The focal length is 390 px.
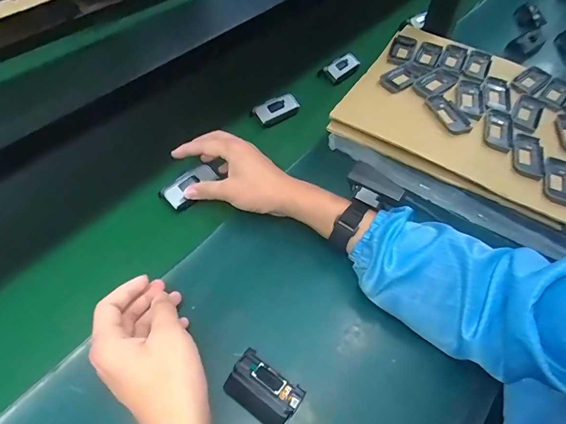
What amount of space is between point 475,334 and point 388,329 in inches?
3.83

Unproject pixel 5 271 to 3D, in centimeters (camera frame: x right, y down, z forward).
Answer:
(-46.3, 10.0, 66.3)

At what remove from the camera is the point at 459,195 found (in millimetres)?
520

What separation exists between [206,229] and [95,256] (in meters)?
0.156

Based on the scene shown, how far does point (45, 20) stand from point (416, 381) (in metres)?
0.883

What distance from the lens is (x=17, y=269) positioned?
676 mm

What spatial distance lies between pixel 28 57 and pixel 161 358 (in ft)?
2.335

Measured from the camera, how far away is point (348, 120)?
51.1 centimetres

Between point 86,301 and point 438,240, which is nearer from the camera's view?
point 438,240

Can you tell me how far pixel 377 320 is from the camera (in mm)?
444

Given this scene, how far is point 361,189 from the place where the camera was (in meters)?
0.436

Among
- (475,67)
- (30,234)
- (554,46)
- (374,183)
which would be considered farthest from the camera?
(554,46)

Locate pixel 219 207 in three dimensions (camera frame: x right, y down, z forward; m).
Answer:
(-0.080, -0.005, 0.495)

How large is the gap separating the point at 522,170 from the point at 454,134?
9.5cm

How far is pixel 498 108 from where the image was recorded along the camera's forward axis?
546 millimetres

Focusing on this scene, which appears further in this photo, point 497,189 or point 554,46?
point 554,46

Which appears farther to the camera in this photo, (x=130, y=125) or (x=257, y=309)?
(x=130, y=125)

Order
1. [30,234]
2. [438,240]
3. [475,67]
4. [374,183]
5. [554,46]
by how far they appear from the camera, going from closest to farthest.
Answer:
[438,240]
[374,183]
[475,67]
[30,234]
[554,46]

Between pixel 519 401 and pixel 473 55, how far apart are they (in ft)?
1.688

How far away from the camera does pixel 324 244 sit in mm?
470

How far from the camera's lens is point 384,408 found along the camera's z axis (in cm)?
41.0

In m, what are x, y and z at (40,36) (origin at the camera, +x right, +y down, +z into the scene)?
(-0.464, -0.337, 0.760)

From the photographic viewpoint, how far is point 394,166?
55.0cm
